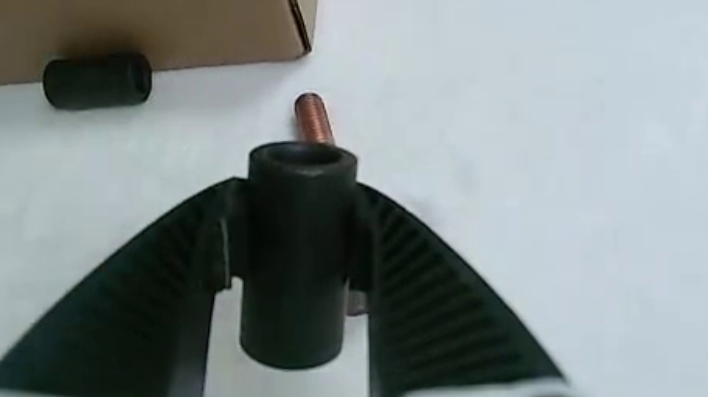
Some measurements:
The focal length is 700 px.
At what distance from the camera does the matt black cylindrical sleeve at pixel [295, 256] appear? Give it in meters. About 0.124 meters
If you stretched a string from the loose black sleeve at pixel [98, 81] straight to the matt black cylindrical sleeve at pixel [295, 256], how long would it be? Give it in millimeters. About 145 millimeters
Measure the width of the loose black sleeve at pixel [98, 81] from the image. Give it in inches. About 0.8 inches
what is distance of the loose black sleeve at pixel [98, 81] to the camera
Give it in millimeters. About 245 millimeters
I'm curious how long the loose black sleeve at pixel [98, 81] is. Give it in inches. About 1.5 inches
